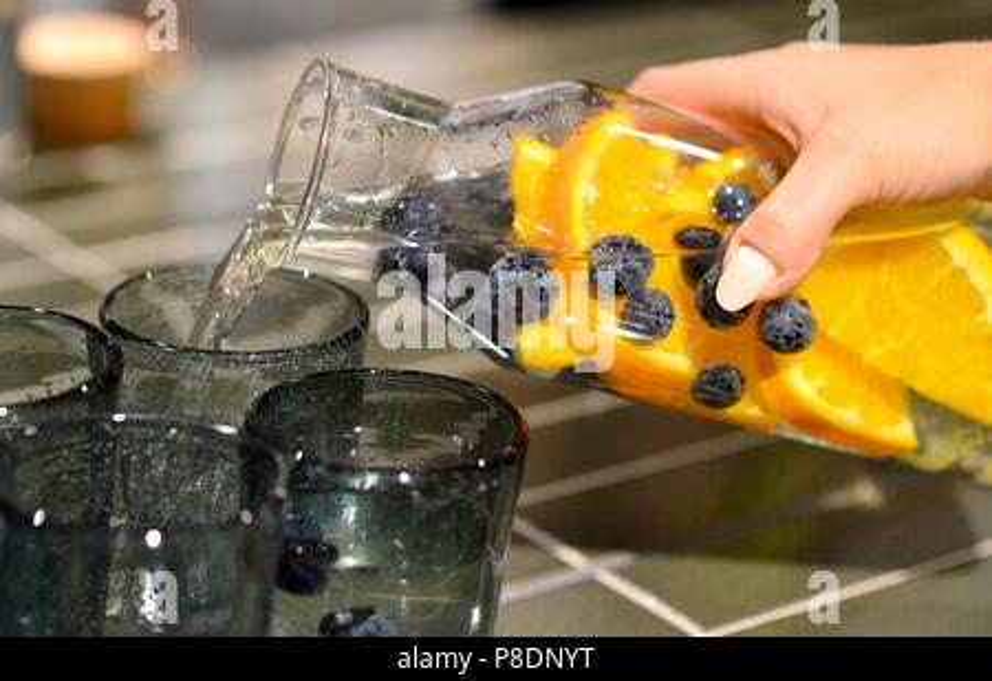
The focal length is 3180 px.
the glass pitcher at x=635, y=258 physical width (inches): 4
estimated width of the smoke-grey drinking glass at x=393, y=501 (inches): 3
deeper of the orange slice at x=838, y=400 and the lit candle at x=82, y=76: lit candle
